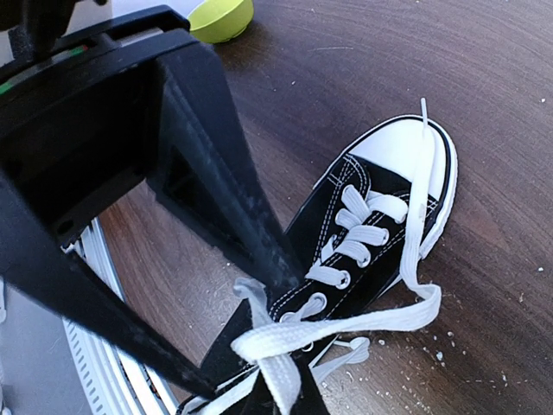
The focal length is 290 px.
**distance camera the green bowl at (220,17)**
33 cm, roughly.

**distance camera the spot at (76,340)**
28 cm, roughly.

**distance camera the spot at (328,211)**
19 cm, roughly.

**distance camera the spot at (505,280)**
15 cm, roughly.

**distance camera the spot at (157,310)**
25 cm, roughly.

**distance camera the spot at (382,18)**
28 cm, roughly.

